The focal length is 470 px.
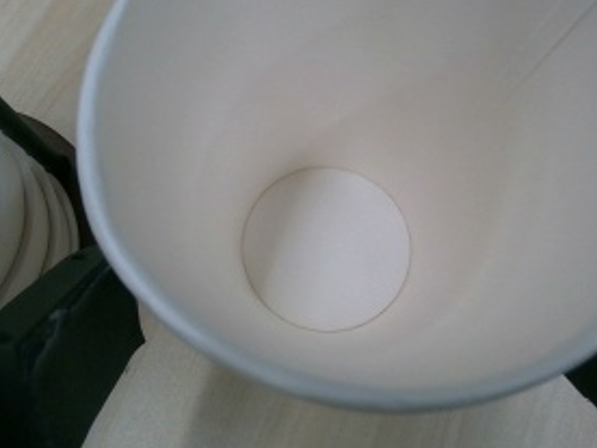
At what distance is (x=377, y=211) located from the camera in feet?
0.576

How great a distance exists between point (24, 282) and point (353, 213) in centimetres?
10.9

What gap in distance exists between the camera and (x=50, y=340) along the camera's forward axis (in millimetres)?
63

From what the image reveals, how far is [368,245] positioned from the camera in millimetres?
171

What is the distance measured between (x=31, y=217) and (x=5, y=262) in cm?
1.6

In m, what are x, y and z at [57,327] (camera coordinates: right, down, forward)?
(-0.034, 0.015, 0.064)

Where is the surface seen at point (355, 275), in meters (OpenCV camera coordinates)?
(0.020, 0.019, 0.168)

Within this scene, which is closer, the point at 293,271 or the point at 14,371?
the point at 14,371

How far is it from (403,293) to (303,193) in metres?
0.051

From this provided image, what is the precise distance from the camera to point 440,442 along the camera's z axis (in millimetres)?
154

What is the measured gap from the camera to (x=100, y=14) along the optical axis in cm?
19.3

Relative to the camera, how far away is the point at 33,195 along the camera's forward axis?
0.428ft

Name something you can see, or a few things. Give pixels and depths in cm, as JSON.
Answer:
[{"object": "empty cup", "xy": [329, 241], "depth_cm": 17.1}]

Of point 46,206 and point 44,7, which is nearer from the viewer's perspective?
point 46,206

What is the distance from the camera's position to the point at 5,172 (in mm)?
119

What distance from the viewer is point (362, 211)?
175 mm

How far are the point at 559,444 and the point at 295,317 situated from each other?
0.317ft
